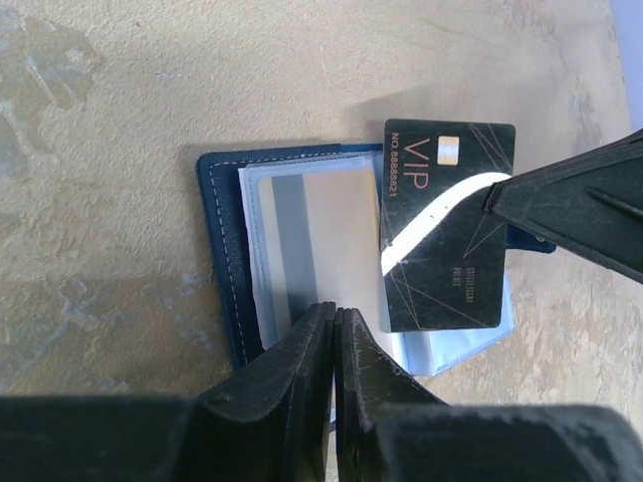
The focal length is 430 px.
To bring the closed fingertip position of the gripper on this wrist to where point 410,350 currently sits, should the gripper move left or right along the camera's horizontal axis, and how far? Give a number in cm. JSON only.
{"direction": "right", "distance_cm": 3.3}

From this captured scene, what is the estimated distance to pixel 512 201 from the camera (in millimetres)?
166

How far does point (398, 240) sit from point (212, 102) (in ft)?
0.274

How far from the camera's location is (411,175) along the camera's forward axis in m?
0.168

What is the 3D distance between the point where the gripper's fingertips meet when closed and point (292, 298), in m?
0.015

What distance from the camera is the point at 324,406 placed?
118 millimetres

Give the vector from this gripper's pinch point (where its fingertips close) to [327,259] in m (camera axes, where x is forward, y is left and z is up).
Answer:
(0.006, 0.002, 0.018)

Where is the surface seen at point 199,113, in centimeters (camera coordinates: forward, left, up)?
(13.9, 3.8, 4.0)

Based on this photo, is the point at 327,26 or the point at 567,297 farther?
the point at 567,297

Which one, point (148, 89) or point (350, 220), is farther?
point (350, 220)

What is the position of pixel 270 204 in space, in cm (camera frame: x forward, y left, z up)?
(13.8, 1.6, 1.2)

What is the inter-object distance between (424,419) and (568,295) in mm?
332

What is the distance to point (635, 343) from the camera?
41.1 cm

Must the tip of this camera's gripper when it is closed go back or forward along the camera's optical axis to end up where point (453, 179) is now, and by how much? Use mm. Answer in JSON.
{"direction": "forward", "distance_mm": 22}

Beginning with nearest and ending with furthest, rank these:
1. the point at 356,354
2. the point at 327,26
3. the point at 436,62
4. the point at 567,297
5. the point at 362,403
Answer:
the point at 362,403 < the point at 356,354 < the point at 327,26 < the point at 436,62 < the point at 567,297

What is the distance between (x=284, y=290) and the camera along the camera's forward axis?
143 millimetres

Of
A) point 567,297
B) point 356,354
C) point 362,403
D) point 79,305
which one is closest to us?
point 362,403

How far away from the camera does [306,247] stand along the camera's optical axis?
14.9 centimetres

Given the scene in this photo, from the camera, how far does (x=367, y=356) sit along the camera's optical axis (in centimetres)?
9.5

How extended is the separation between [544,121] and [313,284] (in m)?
0.241

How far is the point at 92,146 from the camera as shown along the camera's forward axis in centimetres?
12.0

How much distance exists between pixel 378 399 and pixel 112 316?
8.2cm

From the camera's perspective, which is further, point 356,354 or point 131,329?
point 131,329

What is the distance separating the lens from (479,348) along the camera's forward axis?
193mm

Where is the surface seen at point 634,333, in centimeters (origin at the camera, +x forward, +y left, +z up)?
(40.9, -31.5, -9.4)

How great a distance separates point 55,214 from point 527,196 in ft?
0.516
